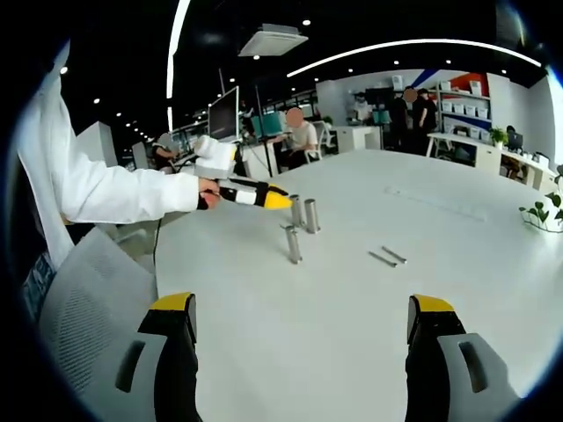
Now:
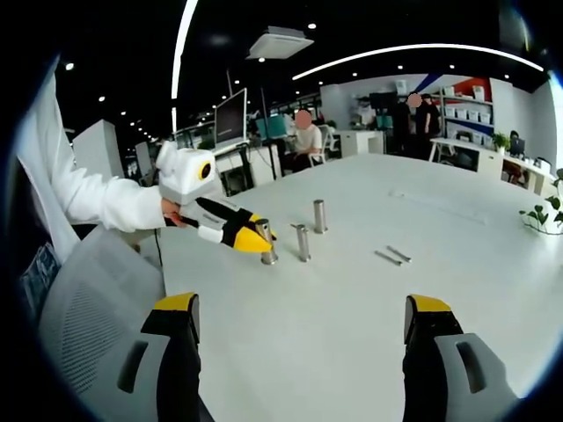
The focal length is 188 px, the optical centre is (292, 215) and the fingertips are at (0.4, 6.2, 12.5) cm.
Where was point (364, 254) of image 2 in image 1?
[358, 255]
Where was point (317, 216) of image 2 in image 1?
[308, 216]
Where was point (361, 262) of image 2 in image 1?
[355, 263]
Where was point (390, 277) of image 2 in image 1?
[385, 278]
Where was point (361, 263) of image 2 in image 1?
[354, 264]
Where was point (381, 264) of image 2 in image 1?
[375, 266]
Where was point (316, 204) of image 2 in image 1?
[307, 203]
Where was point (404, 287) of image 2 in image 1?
[399, 290]
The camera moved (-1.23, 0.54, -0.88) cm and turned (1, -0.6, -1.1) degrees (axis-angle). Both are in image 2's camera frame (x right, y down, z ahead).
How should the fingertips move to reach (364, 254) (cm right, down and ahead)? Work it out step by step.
Match in image 1: (358, 255)
Lens distortion: small
Without the rotation = (358, 255) rotated by (-1, 0.6, 1.1) degrees = (360, 260)
Shift in y = 260 - 254 = 6 px, too small to triangulate
Estimated depth ~ 28.4 cm
Right of the camera ~ 11.8 cm
Down from the camera ~ 6.4 cm
From the fingertips = (right, down, depth) - fingertips = (11.8, 6.4, 28.4) - (0.4, 6.2, 12.5) = (11.4, 0.2, 15.9) cm
Between the fingers? no
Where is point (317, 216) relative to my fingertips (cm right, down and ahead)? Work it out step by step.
Match in image 1: (308, 216)
Lens distortion: small
Without the rotation = (308, 216) rotated by (-1, 0.6, 1.1) degrees = (310, 220)
Shift in x = 310 - 317 = -7 px, too small to triangulate
Estimated depth ~ 34.7 cm
Right of the camera = (x - centre x) * depth / focal length = (317 - 292) * 34.7 / 188 = 4.6 cm
Down from the camera = (y - centre y) * depth / focal length = (216 - 215) * 34.7 / 188 = 0.2 cm
From the fingertips = (right, down, depth) - fingertips = (4.6, 0.2, 34.7) - (0.4, 6.2, 12.5) = (4.2, -6.0, 22.2) cm
Between the fingers? no
